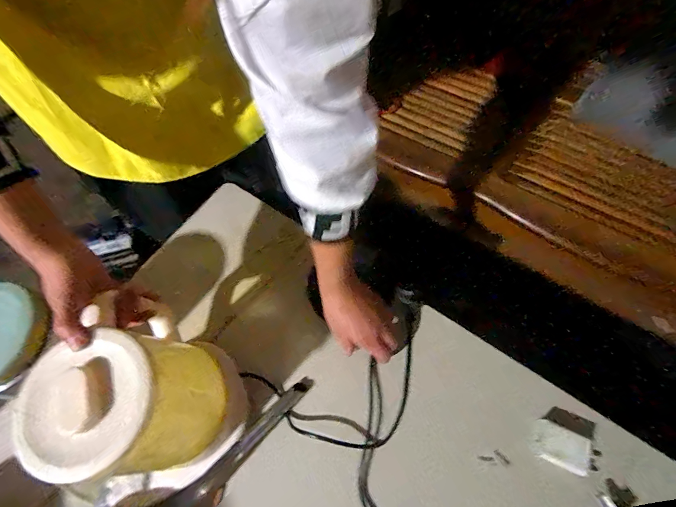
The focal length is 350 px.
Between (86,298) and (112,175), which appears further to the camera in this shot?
(112,175)

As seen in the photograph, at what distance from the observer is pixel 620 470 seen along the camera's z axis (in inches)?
17.61

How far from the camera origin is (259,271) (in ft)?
2.106

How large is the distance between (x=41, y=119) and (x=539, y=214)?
0.925 m

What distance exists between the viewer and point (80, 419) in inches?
12.28

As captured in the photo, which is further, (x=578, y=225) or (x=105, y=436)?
(x=578, y=225)

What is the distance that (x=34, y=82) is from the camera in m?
0.429

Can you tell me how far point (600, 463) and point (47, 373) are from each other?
66.2cm

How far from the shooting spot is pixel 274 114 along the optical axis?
29.2 cm

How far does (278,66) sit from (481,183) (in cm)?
74.3

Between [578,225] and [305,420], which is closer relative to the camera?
[305,420]

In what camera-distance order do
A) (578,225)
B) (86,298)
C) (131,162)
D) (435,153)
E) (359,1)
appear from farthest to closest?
(435,153) > (578,225) > (131,162) > (86,298) > (359,1)

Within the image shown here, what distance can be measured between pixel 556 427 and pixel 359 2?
53.0cm

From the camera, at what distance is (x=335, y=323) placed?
1.579 ft

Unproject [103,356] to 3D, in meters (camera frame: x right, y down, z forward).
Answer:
(-0.230, 0.101, 0.341)

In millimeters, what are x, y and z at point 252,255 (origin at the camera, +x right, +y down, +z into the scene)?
(-160, 4, 651)

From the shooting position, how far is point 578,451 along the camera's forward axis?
44.1cm

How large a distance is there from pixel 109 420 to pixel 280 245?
1.277ft

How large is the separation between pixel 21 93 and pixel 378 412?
638 millimetres

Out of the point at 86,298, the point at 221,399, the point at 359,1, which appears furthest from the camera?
the point at 221,399

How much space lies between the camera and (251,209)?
669mm

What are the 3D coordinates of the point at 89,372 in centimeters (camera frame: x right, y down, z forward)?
(-23.7, 11.4, 33.2)

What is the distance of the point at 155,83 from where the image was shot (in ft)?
1.370
